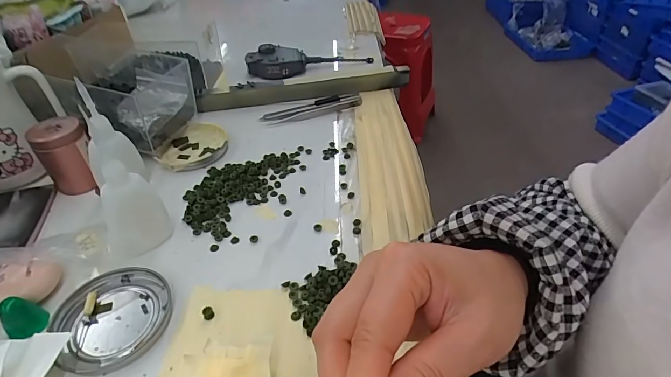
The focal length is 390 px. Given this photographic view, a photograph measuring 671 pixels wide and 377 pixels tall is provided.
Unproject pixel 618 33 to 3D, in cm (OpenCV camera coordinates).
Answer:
(159.5, -87.3, 219.6)

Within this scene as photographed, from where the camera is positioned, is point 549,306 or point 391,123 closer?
point 549,306

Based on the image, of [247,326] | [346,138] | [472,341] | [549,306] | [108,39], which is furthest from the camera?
[108,39]

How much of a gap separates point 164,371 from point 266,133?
0.946ft

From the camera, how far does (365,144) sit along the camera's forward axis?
41.8cm

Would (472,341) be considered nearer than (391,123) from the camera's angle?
Yes

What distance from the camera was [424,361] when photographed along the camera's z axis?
15.8cm

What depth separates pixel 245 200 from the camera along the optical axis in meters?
0.37

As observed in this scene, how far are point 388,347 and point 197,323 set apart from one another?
173 millimetres

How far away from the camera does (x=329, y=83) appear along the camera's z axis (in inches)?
20.08

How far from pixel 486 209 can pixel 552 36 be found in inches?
108.62

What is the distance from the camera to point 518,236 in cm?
20.6

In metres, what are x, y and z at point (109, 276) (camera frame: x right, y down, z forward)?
(-0.174, 0.067, 0.299)

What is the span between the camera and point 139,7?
0.85 meters

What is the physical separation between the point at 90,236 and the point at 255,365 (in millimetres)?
197

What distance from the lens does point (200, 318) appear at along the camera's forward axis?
10.98 inches

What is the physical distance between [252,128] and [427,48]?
141.1 cm

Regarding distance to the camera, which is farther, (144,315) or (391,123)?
(391,123)

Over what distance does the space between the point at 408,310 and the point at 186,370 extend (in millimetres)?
136

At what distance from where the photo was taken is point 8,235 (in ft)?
1.10

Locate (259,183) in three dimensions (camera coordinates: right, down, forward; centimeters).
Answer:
(-7.6, -0.5, 38.7)

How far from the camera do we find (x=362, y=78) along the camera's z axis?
0.52 m

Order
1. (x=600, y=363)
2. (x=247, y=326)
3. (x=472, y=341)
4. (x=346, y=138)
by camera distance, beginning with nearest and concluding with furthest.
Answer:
(x=472, y=341) < (x=600, y=363) < (x=247, y=326) < (x=346, y=138)
